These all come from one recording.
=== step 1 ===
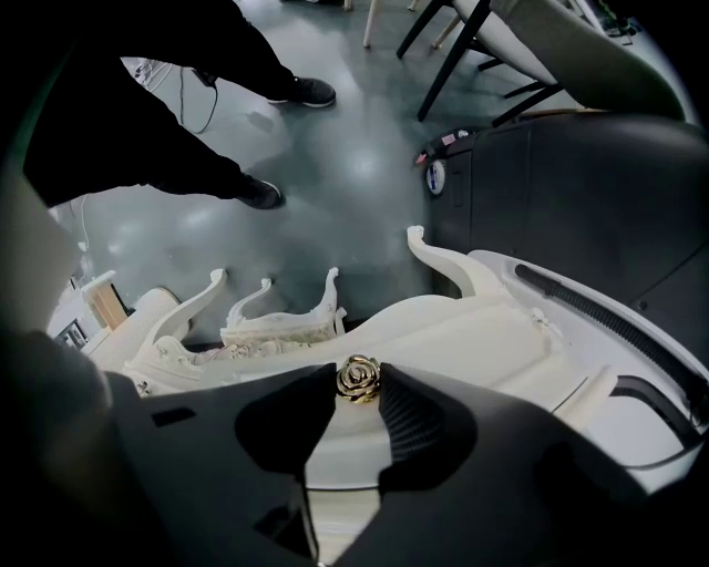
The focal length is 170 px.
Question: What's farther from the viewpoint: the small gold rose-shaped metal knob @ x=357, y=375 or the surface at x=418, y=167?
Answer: surface at x=418, y=167

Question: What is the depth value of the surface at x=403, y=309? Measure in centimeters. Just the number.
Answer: 24.9

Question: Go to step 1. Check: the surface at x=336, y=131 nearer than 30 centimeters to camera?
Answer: no

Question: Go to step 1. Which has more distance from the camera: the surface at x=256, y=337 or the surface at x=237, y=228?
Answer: surface at x=237, y=228

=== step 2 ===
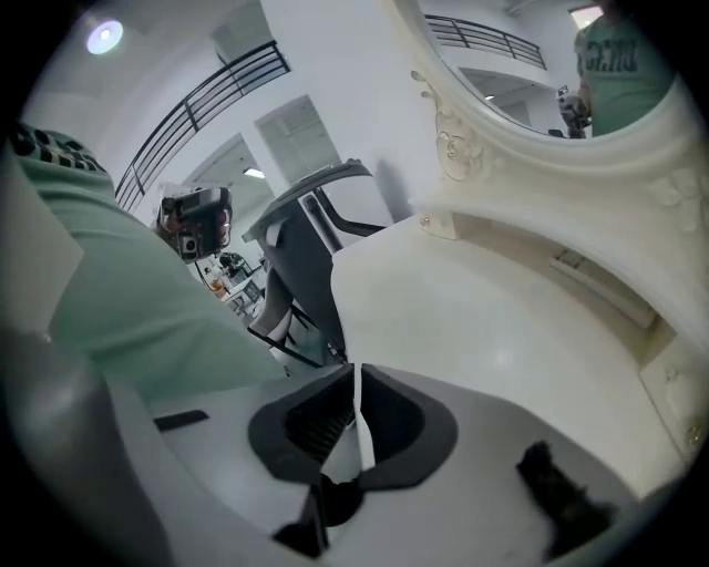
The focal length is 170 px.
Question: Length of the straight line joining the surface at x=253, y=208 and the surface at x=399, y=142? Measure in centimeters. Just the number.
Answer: 614.4

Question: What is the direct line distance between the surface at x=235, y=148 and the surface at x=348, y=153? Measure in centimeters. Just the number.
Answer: 249.9

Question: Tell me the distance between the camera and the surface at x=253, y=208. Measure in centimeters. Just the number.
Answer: 491.0

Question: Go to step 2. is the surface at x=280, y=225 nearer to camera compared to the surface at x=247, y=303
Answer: yes

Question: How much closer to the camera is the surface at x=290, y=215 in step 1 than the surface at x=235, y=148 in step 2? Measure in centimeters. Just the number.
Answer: 141.0

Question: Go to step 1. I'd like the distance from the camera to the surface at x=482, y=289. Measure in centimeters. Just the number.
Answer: 27.4

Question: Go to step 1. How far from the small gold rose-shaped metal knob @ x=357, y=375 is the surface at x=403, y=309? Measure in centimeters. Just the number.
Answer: 16.6

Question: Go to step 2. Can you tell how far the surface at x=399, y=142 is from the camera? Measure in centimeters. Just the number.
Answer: 51.1

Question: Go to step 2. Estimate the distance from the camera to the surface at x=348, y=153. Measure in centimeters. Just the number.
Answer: 130.7

